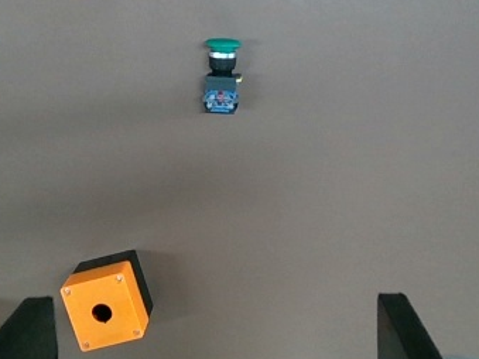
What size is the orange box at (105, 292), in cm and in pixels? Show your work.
Actual span ~ 9.6 cm
Edges: (97, 258), (117, 342)
Span in the image = sqrt((117 - 97)**2 + (342 - 258)**2) = 86 px
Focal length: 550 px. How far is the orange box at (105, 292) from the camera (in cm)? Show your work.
Distance from the camera = focal length * actual span / span in the image = 550 * 9.6 / 86 = 61.4 cm
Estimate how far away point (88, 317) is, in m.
0.597
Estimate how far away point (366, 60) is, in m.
0.605
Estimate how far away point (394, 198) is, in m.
0.631
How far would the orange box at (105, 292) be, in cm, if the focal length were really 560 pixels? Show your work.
Distance from the camera = focal length * actual span / span in the image = 560 * 9.6 / 86 = 62.5 cm
